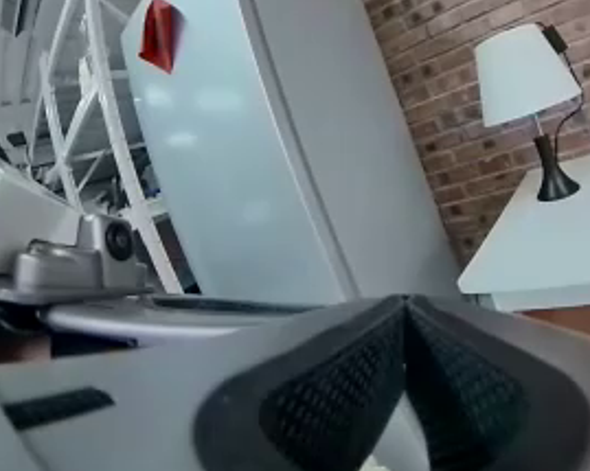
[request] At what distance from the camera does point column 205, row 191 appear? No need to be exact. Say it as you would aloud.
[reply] Eighty centimetres
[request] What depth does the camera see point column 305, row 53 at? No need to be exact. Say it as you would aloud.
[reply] Sixty-six centimetres
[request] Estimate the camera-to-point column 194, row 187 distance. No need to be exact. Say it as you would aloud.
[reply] Eighty-two centimetres
